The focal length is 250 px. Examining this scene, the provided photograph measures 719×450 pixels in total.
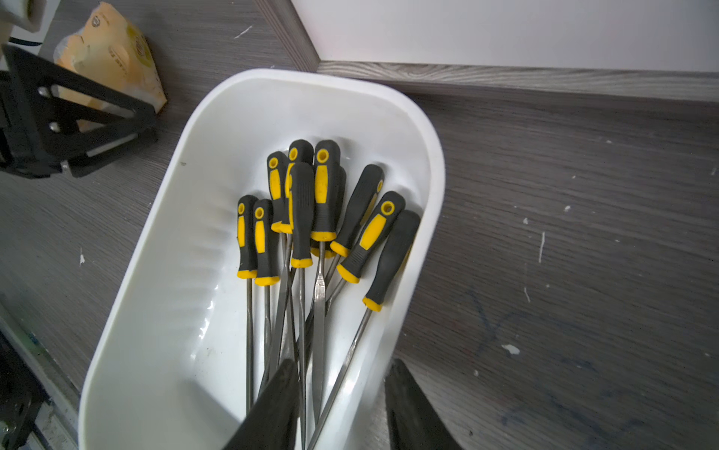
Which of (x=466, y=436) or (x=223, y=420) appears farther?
(x=223, y=420)

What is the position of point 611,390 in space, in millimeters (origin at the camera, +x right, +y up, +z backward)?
(129, -74, -122)

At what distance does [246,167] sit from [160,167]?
0.140 metres

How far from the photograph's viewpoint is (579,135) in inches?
5.64

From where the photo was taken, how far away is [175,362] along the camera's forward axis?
193mm

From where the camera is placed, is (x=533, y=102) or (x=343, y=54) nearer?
(x=533, y=102)

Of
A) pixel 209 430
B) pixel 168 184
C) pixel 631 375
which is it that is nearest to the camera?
pixel 631 375

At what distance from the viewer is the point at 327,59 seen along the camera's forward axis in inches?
7.11

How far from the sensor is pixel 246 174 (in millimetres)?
201

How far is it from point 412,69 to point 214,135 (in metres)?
0.137

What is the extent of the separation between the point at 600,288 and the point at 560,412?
0.202 ft

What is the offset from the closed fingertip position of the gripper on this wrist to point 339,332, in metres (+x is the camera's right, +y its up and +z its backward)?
(-0.005, -0.015, -0.073)

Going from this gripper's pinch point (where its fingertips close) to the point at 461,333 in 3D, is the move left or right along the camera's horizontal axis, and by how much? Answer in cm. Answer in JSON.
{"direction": "right", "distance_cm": 6.7}

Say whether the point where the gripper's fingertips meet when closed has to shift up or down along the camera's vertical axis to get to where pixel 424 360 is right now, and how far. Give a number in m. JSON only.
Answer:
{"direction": "down", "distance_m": 0.024}

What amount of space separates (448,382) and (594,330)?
7.7cm

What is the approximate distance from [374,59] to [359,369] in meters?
0.187

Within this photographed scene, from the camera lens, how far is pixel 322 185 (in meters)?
0.153

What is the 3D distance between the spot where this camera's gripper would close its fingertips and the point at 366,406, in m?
0.019

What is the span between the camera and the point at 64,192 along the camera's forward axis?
32.6cm

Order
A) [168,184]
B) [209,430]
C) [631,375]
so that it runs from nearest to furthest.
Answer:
[631,375] < [168,184] < [209,430]

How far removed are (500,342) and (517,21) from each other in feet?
0.490

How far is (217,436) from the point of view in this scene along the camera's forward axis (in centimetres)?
18.5

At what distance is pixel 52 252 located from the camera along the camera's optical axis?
1.029 ft

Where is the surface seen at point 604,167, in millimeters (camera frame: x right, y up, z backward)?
(141, 30, -137)

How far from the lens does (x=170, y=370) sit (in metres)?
0.190

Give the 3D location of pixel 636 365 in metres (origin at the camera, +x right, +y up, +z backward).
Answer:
(0.139, -0.061, -0.120)

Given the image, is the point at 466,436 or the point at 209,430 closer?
the point at 466,436
